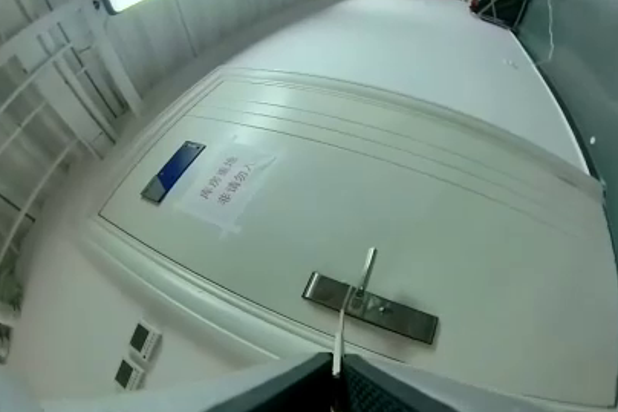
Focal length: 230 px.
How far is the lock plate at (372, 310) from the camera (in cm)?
56.0
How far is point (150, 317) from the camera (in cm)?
48.4
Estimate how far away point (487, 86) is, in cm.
102.9
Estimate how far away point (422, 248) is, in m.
0.608
